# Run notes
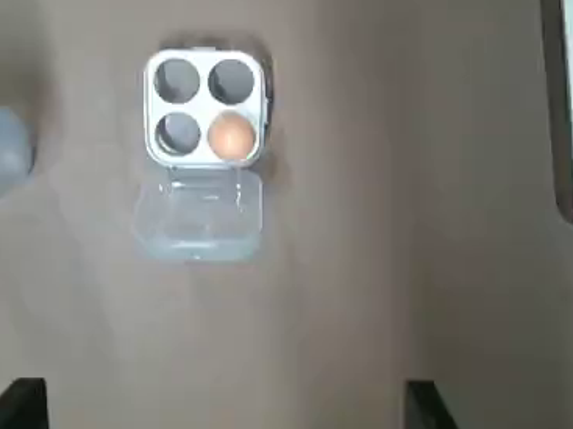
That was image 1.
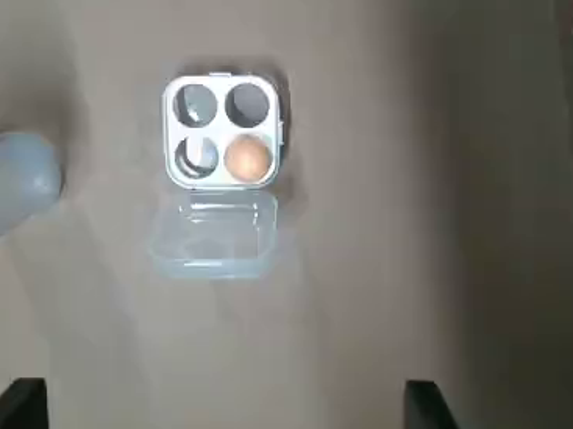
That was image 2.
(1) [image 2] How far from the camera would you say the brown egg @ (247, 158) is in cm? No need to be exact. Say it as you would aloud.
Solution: Fifty-three centimetres
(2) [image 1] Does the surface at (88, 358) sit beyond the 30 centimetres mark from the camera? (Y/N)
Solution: Y
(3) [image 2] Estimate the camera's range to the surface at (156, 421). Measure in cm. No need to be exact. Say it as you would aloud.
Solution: Sixty-five centimetres
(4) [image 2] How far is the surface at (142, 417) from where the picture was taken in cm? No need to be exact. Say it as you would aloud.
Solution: Sixty-five centimetres
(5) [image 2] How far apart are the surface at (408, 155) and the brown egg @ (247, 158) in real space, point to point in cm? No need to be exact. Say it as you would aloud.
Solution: Fifteen centimetres
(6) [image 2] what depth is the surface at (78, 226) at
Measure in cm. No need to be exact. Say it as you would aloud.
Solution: Sixty centimetres
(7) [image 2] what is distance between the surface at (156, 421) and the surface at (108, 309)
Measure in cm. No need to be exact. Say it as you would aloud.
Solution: Thirteen centimetres
